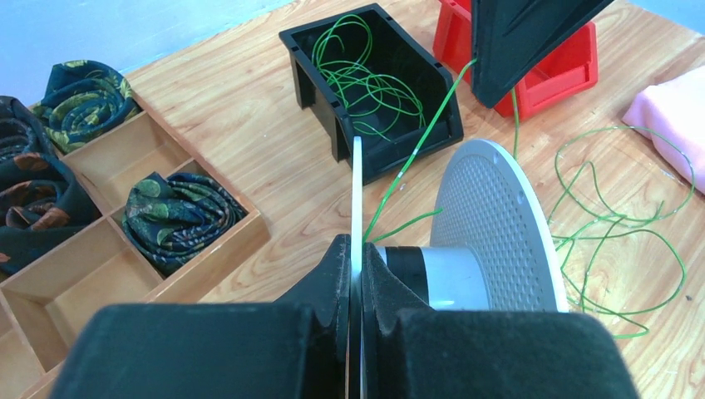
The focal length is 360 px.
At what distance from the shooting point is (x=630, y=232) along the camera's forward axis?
34.5 cm

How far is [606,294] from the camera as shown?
1.025 feet

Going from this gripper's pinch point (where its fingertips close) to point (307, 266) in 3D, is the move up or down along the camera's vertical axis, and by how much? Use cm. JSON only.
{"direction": "down", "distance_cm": 3.8}

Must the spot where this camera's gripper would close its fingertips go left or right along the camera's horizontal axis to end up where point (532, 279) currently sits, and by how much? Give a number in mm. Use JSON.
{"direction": "right", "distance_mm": 61}

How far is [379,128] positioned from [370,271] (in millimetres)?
316

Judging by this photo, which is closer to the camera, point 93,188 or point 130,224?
point 130,224

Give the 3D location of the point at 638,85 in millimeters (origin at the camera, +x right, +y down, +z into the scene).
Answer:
(361, -153, 458)

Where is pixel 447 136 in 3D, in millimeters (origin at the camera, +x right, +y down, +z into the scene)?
(89, -67, 362)

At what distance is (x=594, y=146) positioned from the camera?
40.2 centimetres

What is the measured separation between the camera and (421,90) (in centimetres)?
38.3

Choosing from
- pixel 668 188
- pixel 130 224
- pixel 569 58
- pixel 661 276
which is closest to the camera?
pixel 130 224

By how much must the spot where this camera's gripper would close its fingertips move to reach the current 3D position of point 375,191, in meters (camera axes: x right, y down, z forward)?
(0.017, -0.030, 0.214)

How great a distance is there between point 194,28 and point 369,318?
0.53 metres

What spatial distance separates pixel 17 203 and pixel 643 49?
2.446 feet

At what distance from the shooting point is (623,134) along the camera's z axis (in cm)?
41.2

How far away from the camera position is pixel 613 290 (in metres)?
0.31

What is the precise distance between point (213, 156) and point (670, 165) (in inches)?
19.62

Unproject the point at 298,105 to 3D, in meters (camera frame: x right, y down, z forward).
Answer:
(-0.072, -0.115, 0.426)

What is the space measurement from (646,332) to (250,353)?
0.38 metres

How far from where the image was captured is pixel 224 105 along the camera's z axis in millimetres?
424

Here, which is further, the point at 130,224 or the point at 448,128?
the point at 448,128

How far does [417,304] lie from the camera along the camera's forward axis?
83mm

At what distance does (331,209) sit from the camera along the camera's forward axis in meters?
0.35

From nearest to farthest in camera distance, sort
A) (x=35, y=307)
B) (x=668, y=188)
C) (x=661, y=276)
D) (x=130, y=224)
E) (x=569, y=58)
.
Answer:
(x=130, y=224)
(x=35, y=307)
(x=661, y=276)
(x=668, y=188)
(x=569, y=58)

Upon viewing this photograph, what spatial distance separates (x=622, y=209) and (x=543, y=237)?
0.32 meters

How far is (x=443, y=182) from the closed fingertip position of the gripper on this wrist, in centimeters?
11.2

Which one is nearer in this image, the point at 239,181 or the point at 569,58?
the point at 239,181
